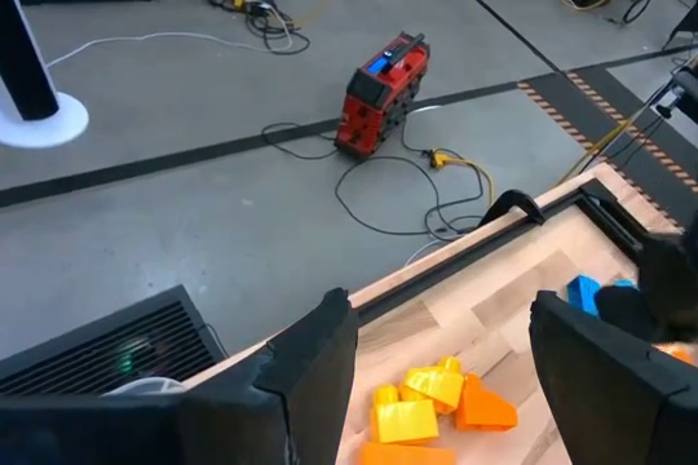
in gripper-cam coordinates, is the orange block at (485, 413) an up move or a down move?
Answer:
down
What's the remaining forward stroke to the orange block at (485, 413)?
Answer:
approximately 26.7cm
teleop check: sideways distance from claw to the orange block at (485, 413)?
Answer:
7.5cm to the right
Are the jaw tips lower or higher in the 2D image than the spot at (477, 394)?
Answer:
higher
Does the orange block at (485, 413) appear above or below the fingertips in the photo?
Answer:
below
